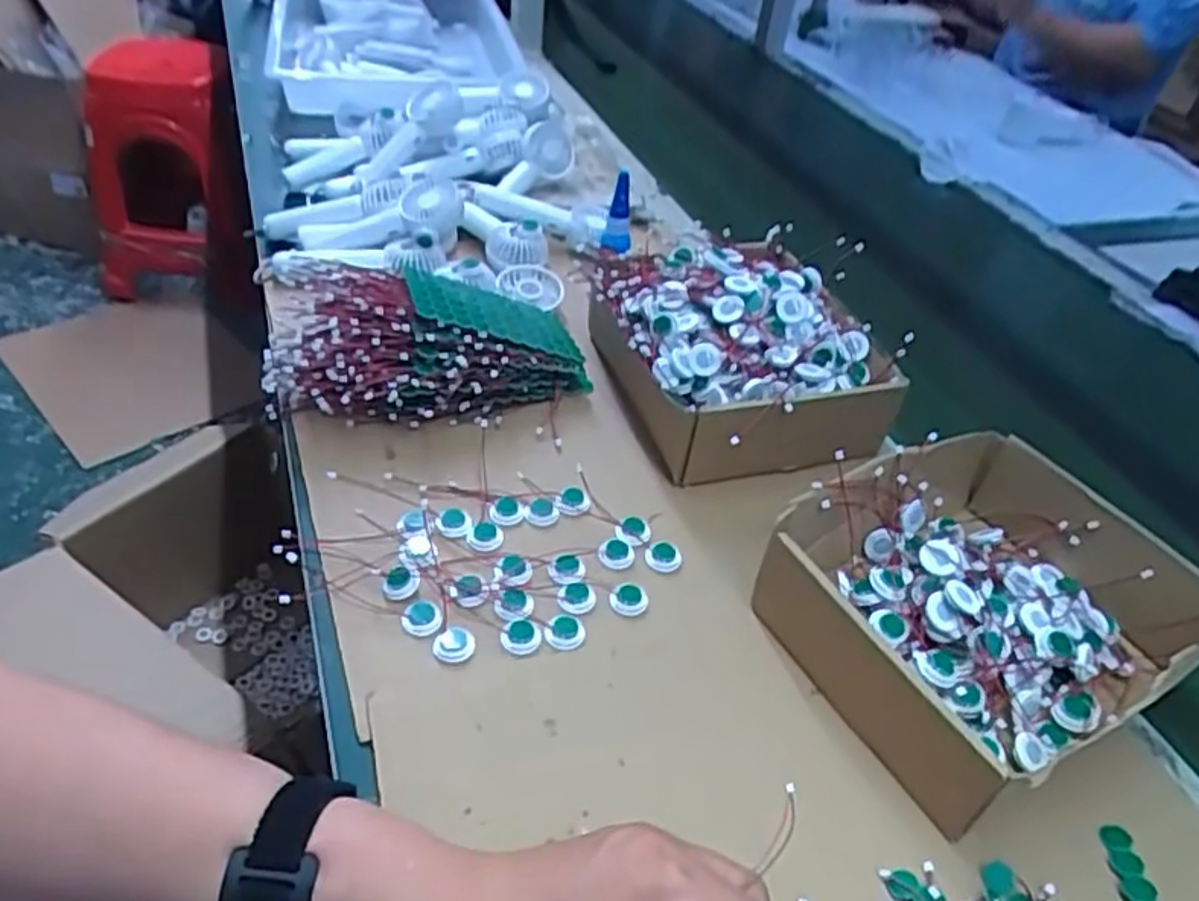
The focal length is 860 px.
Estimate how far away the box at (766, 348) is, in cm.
66.5
